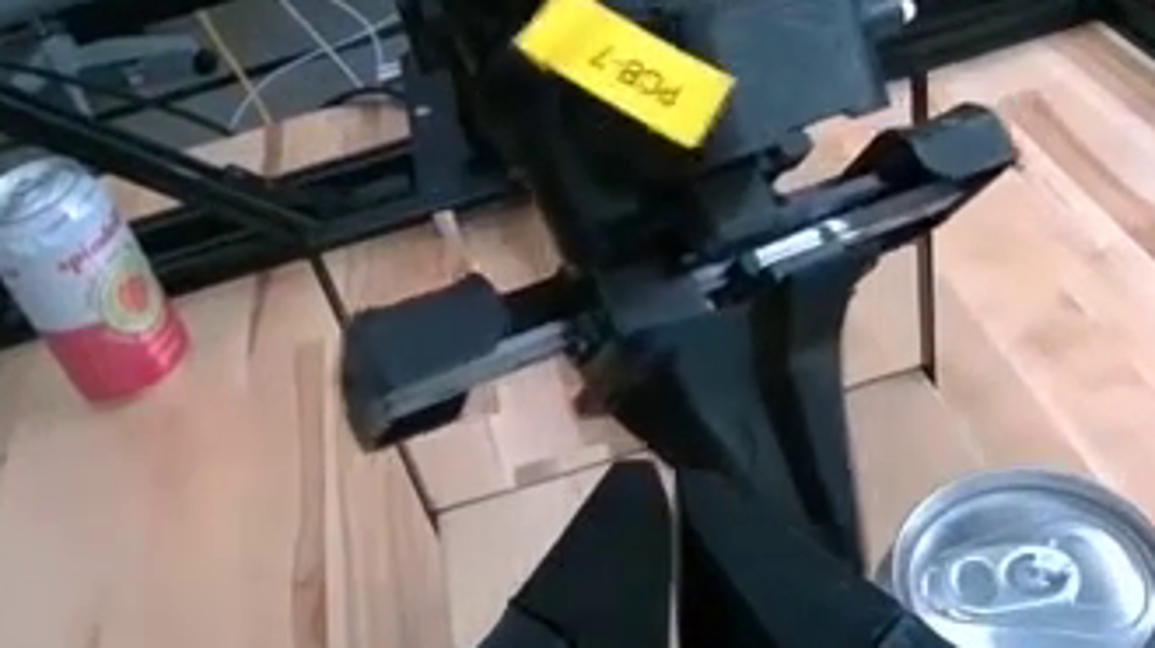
| width of the red can in scene | 6 centimeters |
| max dimension of the red can | 13 centimeters |
